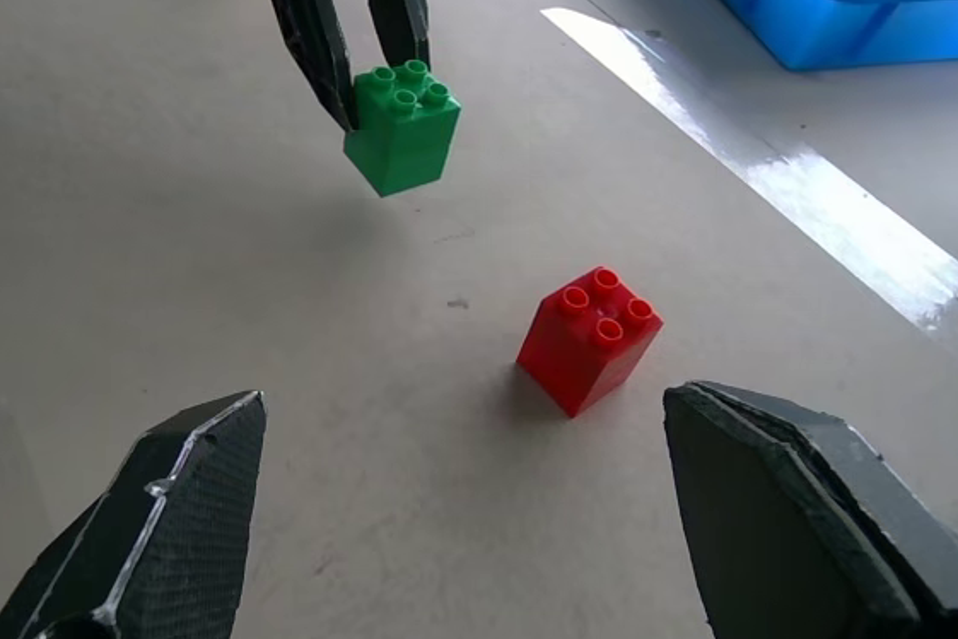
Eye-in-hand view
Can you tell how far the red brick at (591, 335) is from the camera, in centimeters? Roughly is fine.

21 cm.

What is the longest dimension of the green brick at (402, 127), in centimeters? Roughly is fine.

5 cm.

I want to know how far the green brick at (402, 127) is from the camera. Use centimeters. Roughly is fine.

23 cm.

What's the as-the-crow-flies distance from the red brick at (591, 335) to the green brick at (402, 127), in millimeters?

97 mm.

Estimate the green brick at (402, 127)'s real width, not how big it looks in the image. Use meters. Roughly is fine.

0.03 m.

